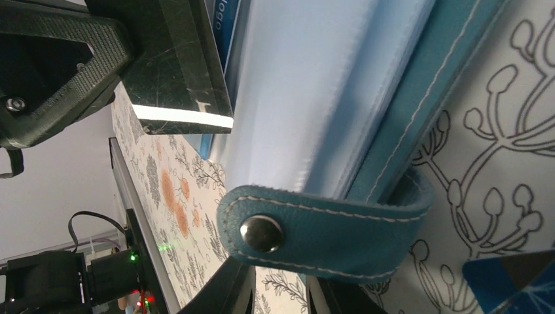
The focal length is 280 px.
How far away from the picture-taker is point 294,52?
0.08 meters

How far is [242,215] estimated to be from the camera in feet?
0.18

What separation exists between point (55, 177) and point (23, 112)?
0.57m

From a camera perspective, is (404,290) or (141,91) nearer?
(404,290)

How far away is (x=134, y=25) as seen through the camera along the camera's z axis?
0.371ft

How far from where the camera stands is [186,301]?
0.897 ft

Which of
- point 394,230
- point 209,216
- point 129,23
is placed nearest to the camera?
point 394,230

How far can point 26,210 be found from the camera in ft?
1.89

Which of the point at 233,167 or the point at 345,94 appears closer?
the point at 345,94

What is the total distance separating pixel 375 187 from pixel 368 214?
1.4 centimetres

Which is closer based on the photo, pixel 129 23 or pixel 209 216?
pixel 129 23

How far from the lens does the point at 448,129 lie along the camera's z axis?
0.06 meters

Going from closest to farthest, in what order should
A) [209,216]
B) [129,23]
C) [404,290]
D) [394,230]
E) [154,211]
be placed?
1. [394,230]
2. [404,290]
3. [129,23]
4. [209,216]
5. [154,211]

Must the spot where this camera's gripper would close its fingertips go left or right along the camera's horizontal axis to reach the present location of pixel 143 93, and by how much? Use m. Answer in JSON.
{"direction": "left", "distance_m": 0.062}

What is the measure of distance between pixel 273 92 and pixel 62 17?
0.09m

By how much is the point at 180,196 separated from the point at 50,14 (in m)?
0.15

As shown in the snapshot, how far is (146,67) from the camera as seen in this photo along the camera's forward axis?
120mm

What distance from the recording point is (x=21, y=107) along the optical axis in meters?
0.13

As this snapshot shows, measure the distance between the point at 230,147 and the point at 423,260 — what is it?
83 mm

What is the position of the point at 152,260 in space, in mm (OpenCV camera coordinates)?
(-165, 131, 365)

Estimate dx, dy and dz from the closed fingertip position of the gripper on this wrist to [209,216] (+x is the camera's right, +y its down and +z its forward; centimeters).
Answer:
(-4.8, 0.4, 9.1)

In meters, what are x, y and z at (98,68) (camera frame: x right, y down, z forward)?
(-0.077, -0.039, 0.119)

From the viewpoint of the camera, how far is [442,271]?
0.218 ft

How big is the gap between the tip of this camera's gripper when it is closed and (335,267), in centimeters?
4.0

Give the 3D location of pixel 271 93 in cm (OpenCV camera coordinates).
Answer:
(-0.2, -2.1, 8.9)

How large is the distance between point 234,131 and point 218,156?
24mm

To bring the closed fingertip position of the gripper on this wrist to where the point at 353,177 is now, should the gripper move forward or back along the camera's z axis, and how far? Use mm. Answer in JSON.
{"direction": "back", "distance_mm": 25}
